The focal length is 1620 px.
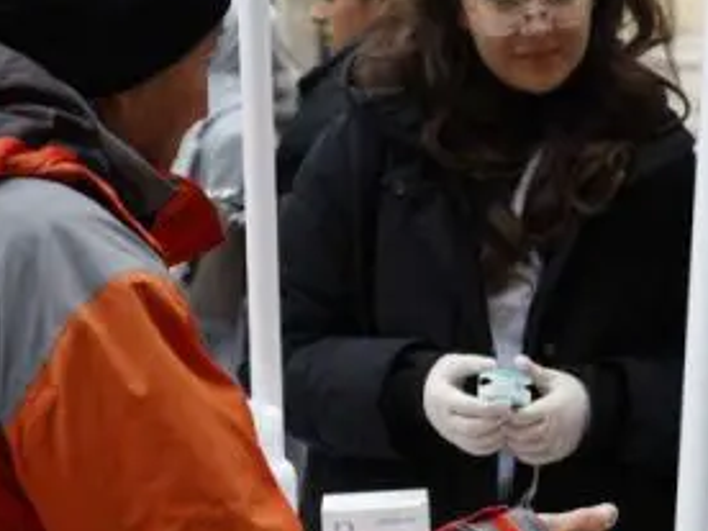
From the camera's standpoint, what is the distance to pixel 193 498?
3.59 ft

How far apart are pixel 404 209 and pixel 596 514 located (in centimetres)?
79

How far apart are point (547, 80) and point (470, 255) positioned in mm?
261

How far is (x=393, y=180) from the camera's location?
2.20 m

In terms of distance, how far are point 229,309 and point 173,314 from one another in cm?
178

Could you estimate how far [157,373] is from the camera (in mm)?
1097

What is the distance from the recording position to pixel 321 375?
2.19 metres

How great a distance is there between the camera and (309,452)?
97.6 inches

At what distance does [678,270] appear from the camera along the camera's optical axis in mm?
2158

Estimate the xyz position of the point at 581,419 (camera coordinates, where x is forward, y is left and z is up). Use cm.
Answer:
(199, -28, -19)

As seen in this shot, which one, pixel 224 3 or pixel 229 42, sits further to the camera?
pixel 229 42

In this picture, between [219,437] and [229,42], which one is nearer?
[219,437]

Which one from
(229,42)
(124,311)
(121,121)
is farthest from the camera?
(229,42)

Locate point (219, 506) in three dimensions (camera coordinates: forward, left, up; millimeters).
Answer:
(1103, 89, -161)

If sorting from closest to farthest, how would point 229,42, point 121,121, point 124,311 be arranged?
point 124,311 → point 121,121 → point 229,42

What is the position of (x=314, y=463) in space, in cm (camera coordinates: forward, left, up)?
(246, 6, -30)

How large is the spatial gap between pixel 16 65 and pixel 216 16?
0.61ft

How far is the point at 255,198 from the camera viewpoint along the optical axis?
78.1 inches

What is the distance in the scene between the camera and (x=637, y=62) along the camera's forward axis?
7.36ft

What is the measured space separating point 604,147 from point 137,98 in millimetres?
947

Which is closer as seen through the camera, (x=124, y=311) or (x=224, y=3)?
(x=124, y=311)

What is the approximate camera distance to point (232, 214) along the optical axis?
2856mm

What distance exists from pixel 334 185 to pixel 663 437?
0.57 metres
